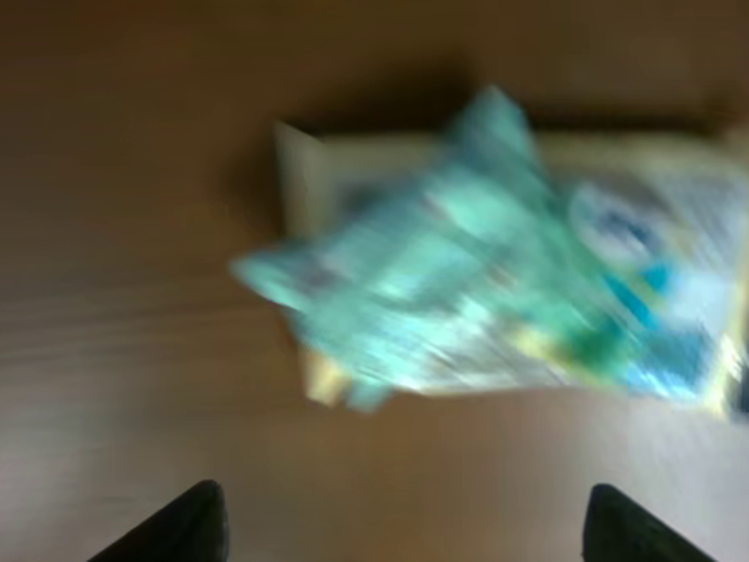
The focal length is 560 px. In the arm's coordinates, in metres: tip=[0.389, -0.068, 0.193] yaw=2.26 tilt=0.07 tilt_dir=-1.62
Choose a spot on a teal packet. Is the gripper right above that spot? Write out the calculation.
Teal packet: pixel (433, 258)
Going straight down, the gripper lands at: (422, 265)
Error right in the image: about 0.005 m
Error up in the image: about 0.003 m
Image right, in the arm's axes = (cos(yaw), sin(yaw)) = (cos(2.26), sin(2.26)) = (-0.636, 0.772)
Image up, in the arm's axes = (-sin(yaw), cos(yaw)) = (-0.772, -0.636)
Move = error right * image right + error up * image up = 0.005 * (-0.636, 0.772) + 0.003 * (-0.772, -0.636) = (-0.005, 0.002) m
Target = tip + move = (0.389, -0.068) + (-0.005, 0.002) = (0.384, -0.066) m
Distance to move = sqrt((-0.005)^2 + 0.002^2) = 0.005 m
Lined up (within 0.02 m)? 0.005 < 0.02, so yes
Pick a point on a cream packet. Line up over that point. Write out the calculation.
Cream packet: pixel (682, 294)
Going straight down, the gripper lands at: (422, 265)
Error right in the image: about 0.116 m
Error up in the image: about -0.019 m
Image right, in the arm's axes = (cos(yaw), sin(yaw)) = (cos(2.26), sin(2.26)) = (-0.636, 0.772)
Image up, in the arm's axes = (-sin(yaw), cos(yaw)) = (-0.772, -0.636)
Move = error right * image right + error up * image up = 0.116 * (-0.636, 0.772) + (-0.019) * (-0.772, -0.636) = (-0.059, 0.102) m
Target = tip + move = (0.389, -0.068) + (-0.059, 0.102) = (0.330, 0.034) m
Distance to move = sqrt((-0.059)^2 + 0.102^2) = 0.118 m
Lined up to begin with (within 0.02 m)? 0.118 >= 0.02, so no
